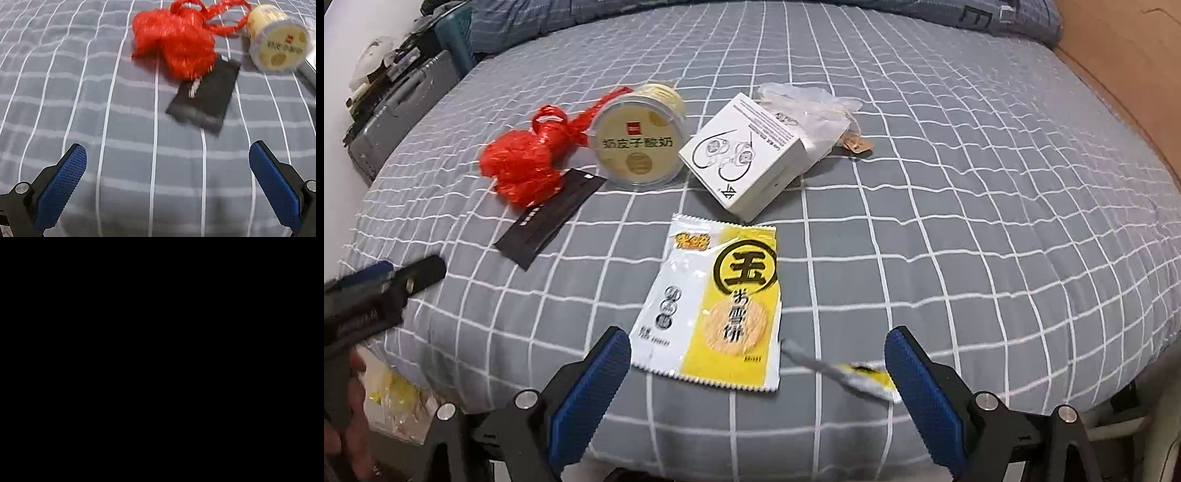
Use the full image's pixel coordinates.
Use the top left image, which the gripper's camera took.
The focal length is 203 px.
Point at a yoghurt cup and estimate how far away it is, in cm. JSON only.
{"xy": [279, 44], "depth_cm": 21.7}
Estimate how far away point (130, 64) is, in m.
0.24
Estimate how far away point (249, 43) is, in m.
0.28
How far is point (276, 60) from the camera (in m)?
0.24
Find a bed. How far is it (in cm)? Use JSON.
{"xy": [37, 59], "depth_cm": 24.2}
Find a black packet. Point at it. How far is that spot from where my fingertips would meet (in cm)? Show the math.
Where the fingertips would meet: at (166, 144), depth ≈ 13.1 cm
Black packet: at (205, 97), depth ≈ 22.3 cm
Ahead = object depth - fingertip depth = 22.3 - 13.1 = 9.2 cm
Right of the fingertips ≈ 4.3 cm
Down from the fingertips ≈ -2.8 cm
Distance = sqrt(ahead^2 + right^2 + down^2) = sqrt(9.2^2 + 4.3^2 + (-2.8)^2) = 10.5 cm
